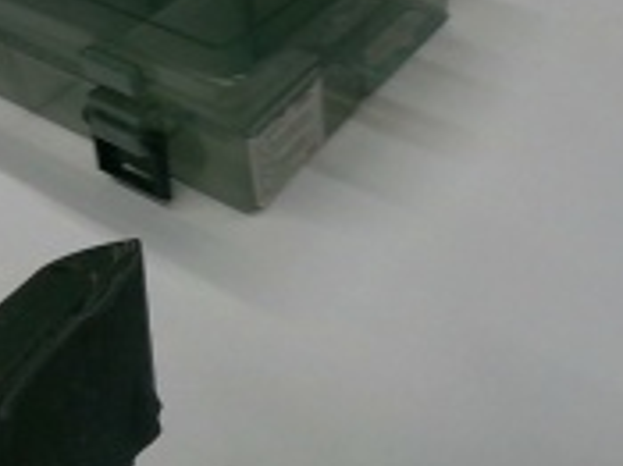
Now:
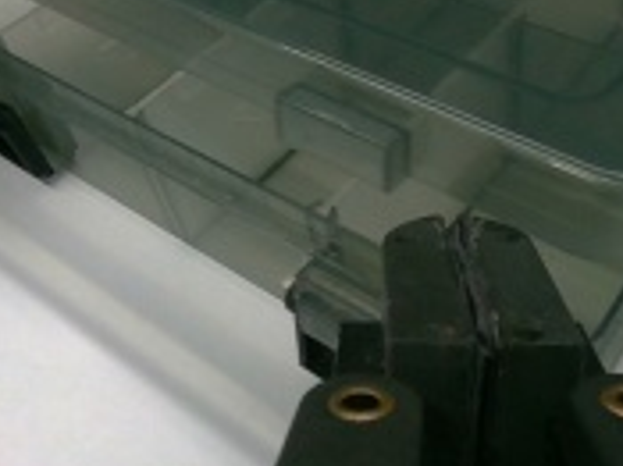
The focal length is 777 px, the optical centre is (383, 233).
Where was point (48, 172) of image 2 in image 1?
out of view
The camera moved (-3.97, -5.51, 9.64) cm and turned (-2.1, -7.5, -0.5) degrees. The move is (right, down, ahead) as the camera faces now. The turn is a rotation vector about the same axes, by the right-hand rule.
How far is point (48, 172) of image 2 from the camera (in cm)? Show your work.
In image 1: out of view, so can't triangulate
Estimated depth: about 19.6 cm
